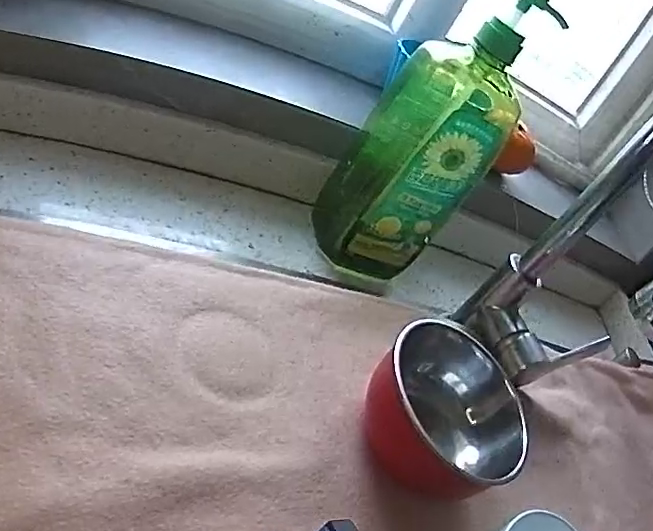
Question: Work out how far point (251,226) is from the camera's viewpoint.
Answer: 51.2 centimeters

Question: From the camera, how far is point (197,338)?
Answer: 35.5 centimeters

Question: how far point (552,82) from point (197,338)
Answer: 64.9 centimeters

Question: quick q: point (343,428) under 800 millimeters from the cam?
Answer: yes

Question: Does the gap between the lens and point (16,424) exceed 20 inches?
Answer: no

